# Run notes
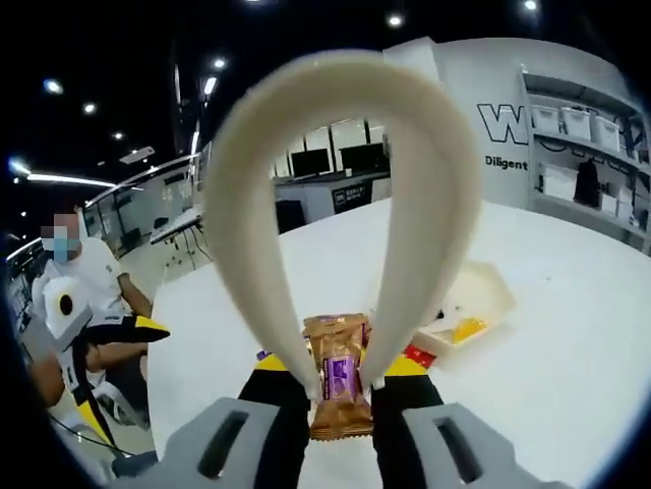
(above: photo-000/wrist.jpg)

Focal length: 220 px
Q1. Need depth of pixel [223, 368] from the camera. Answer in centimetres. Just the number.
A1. 21.9

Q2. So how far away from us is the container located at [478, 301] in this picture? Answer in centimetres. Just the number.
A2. 26.0

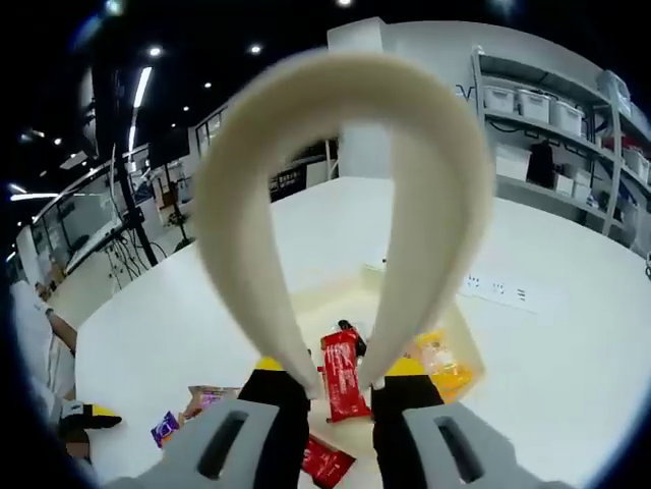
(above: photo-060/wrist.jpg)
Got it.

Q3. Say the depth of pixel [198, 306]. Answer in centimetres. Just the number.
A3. 27.6

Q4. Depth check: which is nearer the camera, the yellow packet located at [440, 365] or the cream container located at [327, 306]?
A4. yellow packet

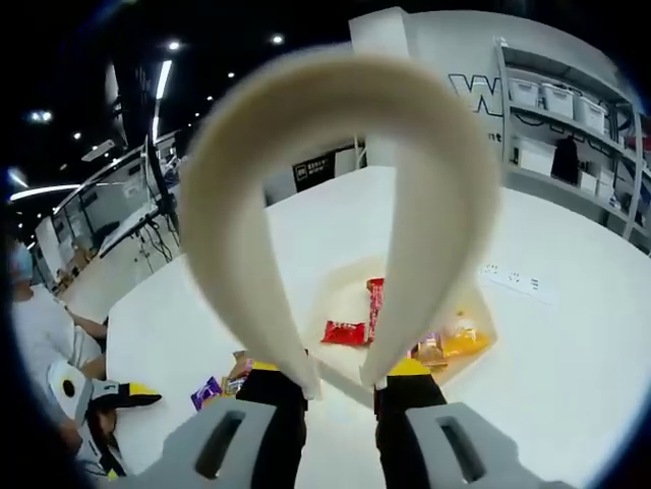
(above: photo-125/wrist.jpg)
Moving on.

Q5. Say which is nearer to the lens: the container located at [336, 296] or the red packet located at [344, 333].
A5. red packet

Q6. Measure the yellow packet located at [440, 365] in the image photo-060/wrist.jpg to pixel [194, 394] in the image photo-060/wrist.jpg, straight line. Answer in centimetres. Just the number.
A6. 24.2

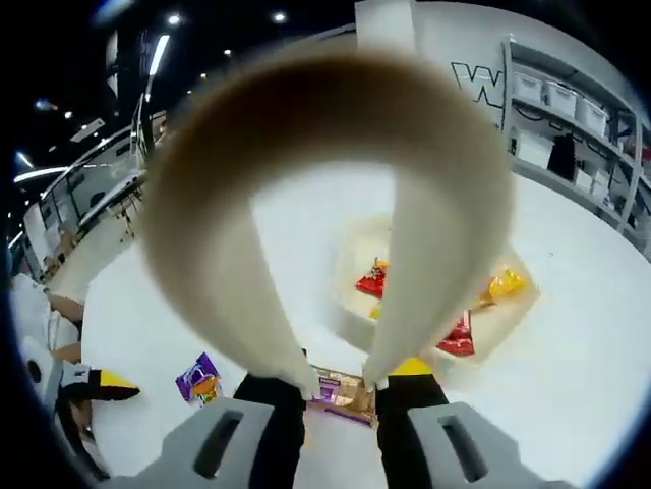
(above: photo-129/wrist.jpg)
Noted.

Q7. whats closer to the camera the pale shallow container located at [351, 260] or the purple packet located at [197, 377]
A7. purple packet

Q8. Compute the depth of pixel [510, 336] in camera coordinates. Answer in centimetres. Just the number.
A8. 14.3

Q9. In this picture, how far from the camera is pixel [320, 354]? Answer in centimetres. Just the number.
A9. 15.7

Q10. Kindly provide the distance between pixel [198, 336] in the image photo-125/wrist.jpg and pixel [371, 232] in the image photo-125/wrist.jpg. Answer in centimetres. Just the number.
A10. 36.4

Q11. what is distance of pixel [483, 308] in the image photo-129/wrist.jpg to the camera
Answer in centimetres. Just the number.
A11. 16.8

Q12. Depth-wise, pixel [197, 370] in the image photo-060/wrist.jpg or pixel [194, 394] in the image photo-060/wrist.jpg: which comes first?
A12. pixel [194, 394] in the image photo-060/wrist.jpg

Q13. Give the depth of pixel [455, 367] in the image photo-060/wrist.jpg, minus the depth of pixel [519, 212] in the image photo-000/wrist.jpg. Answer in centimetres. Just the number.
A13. -47.4

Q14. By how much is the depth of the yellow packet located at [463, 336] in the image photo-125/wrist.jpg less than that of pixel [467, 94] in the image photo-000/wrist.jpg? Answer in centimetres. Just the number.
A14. 152.6

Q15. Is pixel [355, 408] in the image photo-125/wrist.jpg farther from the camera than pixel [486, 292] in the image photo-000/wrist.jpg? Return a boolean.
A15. false

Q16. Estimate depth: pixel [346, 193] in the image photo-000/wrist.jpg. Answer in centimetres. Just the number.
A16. 231.5

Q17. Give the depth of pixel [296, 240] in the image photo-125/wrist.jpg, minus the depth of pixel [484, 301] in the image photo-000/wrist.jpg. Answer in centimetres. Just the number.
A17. 18.0

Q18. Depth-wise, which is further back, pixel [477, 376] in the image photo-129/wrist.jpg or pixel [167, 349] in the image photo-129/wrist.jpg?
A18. pixel [167, 349] in the image photo-129/wrist.jpg

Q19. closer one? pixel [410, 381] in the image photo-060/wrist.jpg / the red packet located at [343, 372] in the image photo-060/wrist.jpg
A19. pixel [410, 381] in the image photo-060/wrist.jpg

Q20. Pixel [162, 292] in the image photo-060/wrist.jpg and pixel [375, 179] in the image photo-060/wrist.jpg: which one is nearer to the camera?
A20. pixel [162, 292] in the image photo-060/wrist.jpg

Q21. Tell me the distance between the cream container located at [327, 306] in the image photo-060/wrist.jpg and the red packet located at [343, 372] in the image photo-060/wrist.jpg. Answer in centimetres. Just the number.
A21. 10.6

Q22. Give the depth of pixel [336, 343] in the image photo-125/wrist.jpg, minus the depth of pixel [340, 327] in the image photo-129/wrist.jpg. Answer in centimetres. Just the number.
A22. 4.3

